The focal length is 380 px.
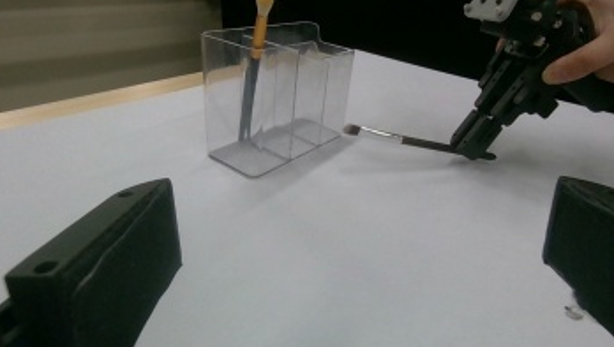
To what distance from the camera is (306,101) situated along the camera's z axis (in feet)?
1.03

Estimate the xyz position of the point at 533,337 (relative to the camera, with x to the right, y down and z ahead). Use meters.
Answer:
(0.119, 0.086, 0.196)

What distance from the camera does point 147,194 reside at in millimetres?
79

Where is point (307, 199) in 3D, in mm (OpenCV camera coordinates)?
(1, 20, 285)

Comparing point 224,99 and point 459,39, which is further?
point 459,39

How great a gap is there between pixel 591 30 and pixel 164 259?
0.35 m

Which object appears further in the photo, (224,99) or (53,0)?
(53,0)

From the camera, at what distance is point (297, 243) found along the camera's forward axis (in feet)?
0.80

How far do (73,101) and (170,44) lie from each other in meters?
1.34

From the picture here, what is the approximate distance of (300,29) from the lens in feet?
1.18

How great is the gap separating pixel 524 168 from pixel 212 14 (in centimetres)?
173.0

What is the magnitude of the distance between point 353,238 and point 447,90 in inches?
15.20

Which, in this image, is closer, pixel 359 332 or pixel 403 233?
pixel 359 332

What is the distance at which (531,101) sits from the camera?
0.998ft

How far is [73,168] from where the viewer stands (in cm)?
29.3

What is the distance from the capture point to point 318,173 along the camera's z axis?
32.0 centimetres

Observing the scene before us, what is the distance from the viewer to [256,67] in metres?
0.26
